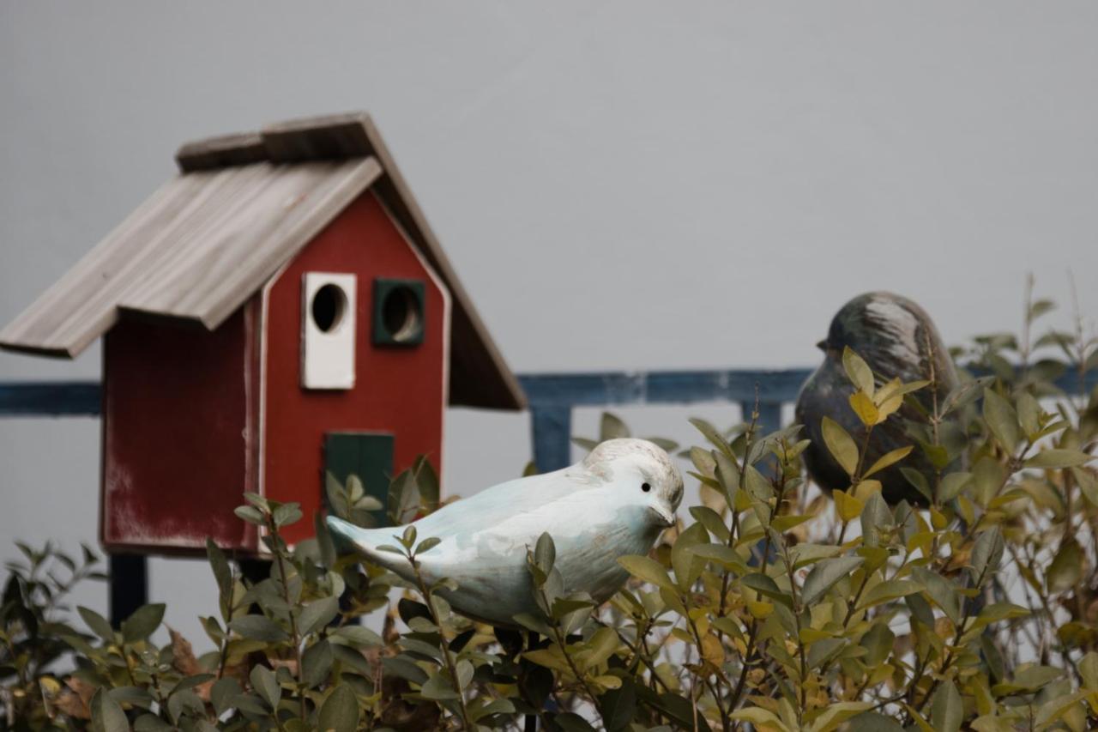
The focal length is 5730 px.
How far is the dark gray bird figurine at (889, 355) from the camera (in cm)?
419.3
